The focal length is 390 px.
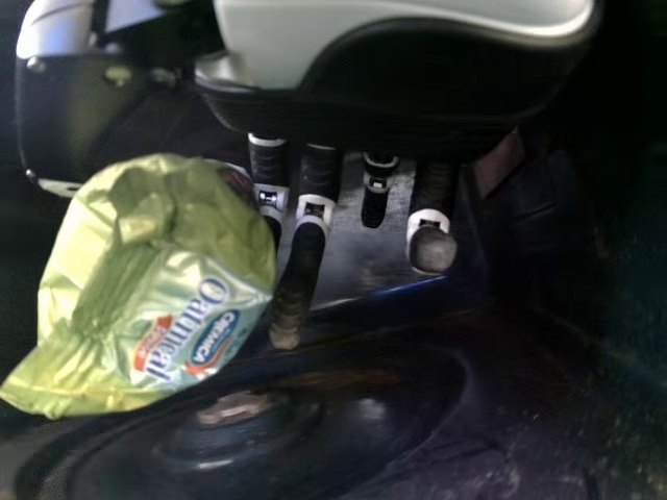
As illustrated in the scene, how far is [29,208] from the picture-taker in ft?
0.726

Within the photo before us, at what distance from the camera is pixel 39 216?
230 mm

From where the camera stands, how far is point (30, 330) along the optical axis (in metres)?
0.215
